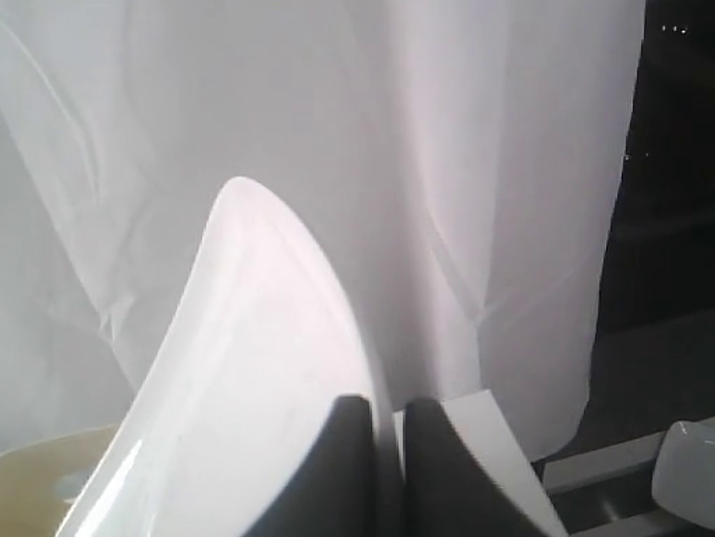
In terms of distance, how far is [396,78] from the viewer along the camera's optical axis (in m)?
0.461

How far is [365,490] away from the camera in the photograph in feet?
0.283

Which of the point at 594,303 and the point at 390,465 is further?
the point at 594,303

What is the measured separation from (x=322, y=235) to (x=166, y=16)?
0.615 feet

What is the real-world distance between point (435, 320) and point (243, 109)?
24.3 cm

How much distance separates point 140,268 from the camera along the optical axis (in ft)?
1.612

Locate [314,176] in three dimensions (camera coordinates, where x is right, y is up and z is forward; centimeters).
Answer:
(-3.1, 6.5, 48.8)

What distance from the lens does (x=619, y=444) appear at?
119.4 cm

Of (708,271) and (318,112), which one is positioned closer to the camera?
(318,112)

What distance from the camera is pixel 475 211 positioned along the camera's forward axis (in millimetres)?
514

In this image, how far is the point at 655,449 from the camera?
3.846ft

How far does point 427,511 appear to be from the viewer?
3.16 inches

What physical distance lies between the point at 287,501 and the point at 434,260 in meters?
0.468

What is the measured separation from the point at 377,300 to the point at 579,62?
0.239m

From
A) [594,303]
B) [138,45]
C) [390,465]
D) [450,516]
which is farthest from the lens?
[594,303]

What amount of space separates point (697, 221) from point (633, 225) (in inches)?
6.67

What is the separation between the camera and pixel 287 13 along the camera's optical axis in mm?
420

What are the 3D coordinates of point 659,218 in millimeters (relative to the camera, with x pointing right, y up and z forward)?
(691, 115, 1557)

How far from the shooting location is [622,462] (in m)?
1.160

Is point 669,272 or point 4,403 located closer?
point 4,403

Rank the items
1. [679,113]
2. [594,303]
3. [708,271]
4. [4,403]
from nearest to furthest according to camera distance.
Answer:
1. [4,403]
2. [594,303]
3. [679,113]
4. [708,271]

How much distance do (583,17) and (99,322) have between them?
0.398m

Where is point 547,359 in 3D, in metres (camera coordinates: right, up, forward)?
(0.175, -0.084, 0.630)
